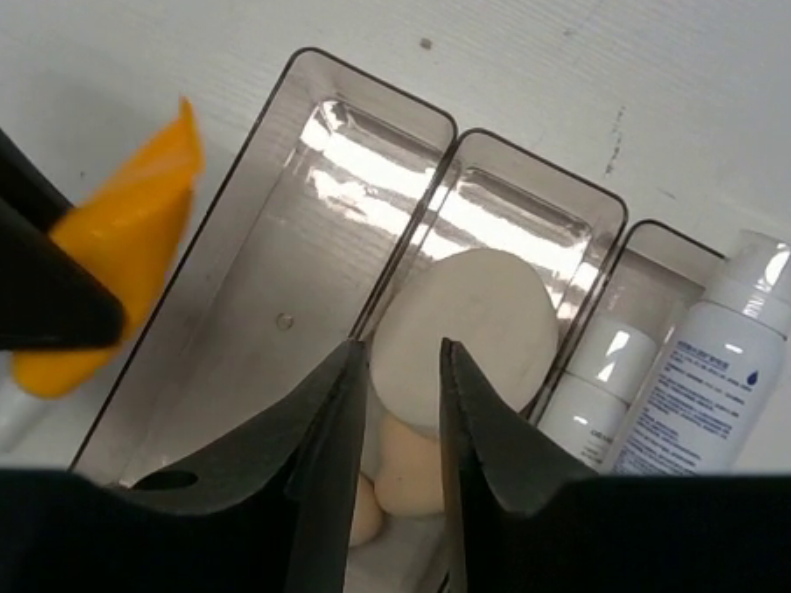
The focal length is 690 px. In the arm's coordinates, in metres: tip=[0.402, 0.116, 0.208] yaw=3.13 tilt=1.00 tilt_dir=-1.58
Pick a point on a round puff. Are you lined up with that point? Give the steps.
Round puff: at (466, 326)
Going straight down, the gripper lands at: (417, 360)
Error right in the picture: about 0.021 m
Error up in the picture: about 0.014 m
Picture right, in the arm's axes = (cos(yaw), sin(yaw)) = (cos(3.13), sin(3.13)) = (-1.000, 0.012)
Picture up, in the arm's axes = (-sin(yaw), cos(yaw)) = (-0.012, -1.000)
Move = error right * picture right + error up * picture up = 0.021 * (-1.000, 0.012) + 0.014 * (-0.012, -1.000) = (-0.021, -0.014) m
New position = tip + move = (0.402, 0.116) + (-0.021, -0.014) = (0.381, 0.102) m
Distance to move = sqrt((-0.021)^2 + (-0.014)^2) = 0.025 m
Lined up (within 0.02 m)? 0.025 >= 0.02, so no
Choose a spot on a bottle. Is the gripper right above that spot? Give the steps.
Bottle: at (720, 359)
Going straight down, the gripper lands at: (417, 360)
Error right in the picture: about 0.112 m
Error up in the picture: about 0.000 m
Picture right, in the arm's axes = (cos(yaw), sin(yaw)) = (cos(3.13), sin(3.13)) = (-1.000, 0.012)
Picture up, in the arm's axes = (-sin(yaw), cos(yaw)) = (-0.012, -1.000)
Move = error right * picture right + error up * picture up = 0.112 * (-1.000, 0.012) + 0.000 * (-0.012, -1.000) = (-0.112, 0.001) m
New position = tip + move = (0.402, 0.116) + (-0.112, 0.001) = (0.290, 0.117) m
Distance to move = sqrt((-0.112)^2 + 0.001^2) = 0.112 m
Lined up (within 0.02 m)? 0.112 >= 0.02, so no
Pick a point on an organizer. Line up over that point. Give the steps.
Organizer: at (247, 289)
Going straight down, the gripper lands at: (417, 360)
Error right in the picture: about -0.086 m
Error up in the picture: about 0.034 m
Picture right, in the arm's axes = (cos(yaw), sin(yaw)) = (cos(3.13), sin(3.13)) = (-1.000, 0.012)
Picture up, in the arm's axes = (-sin(yaw), cos(yaw)) = (-0.012, -1.000)
Move = error right * picture right + error up * picture up = -0.086 * (-1.000, 0.012) + 0.034 * (-0.012, -1.000) = (0.086, -0.035) m
New position = tip + move = (0.402, 0.116) + (0.086, -0.035) = (0.488, 0.081) m
Distance to move = sqrt(0.086^2 + (-0.035)^2) = 0.093 m
Lined up before moving (within 0.02 m)? 0.093 >= 0.02, so no
